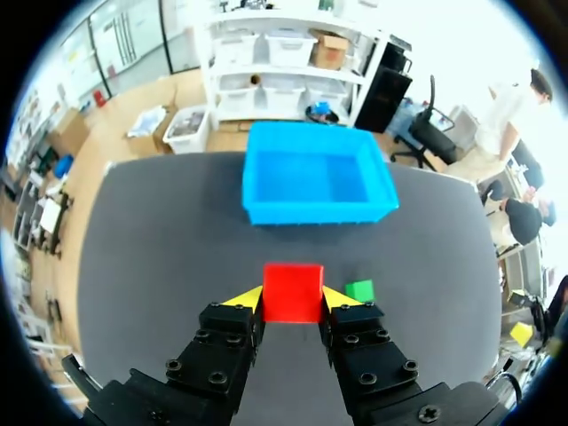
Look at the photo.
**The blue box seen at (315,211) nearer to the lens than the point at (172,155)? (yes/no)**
yes

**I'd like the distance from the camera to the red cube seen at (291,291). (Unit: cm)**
roughly 10.0 cm

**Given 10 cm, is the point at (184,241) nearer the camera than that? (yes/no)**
no

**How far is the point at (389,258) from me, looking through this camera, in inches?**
roughly 11.6 in

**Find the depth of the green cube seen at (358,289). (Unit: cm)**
roughly 23.9 cm

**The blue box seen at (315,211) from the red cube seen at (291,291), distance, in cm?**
roughly 16.6 cm

